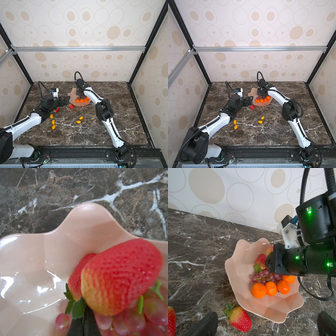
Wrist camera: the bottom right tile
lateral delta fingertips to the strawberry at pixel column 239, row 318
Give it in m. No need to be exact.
0.06 meters left

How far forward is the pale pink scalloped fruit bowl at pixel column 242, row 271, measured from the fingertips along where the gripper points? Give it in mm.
roughly 209 millimeters

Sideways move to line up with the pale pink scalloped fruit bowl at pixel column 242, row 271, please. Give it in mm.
74 millimeters left

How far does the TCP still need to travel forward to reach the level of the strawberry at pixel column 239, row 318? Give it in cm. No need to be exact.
roughly 9 centimeters

